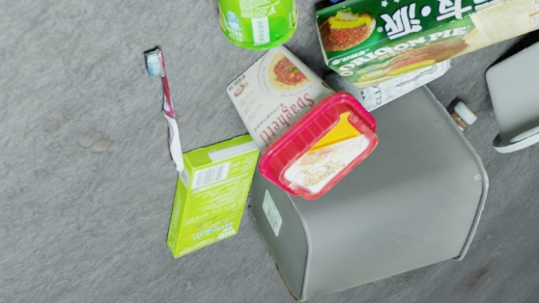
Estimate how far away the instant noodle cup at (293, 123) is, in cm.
90.2
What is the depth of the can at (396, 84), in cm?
101.8
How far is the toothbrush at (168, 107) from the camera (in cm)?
86.2
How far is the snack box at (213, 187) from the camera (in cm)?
99.8
